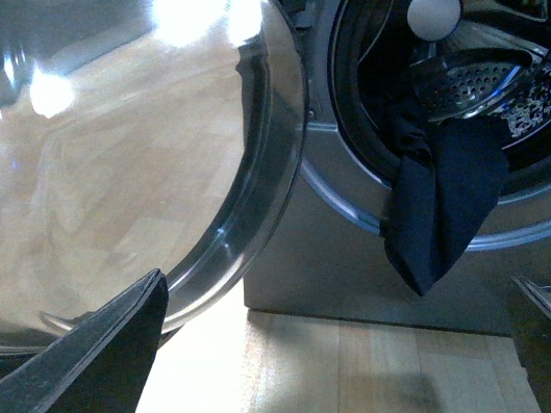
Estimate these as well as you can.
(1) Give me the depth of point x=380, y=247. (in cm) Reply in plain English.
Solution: It's roughly 66.1 centimeters from the lens.
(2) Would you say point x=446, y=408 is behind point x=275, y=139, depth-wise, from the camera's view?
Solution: yes
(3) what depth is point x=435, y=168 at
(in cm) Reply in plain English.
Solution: Maybe 59.1 centimeters.
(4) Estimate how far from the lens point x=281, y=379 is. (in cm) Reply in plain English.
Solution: Somewhere near 67.6 centimeters.
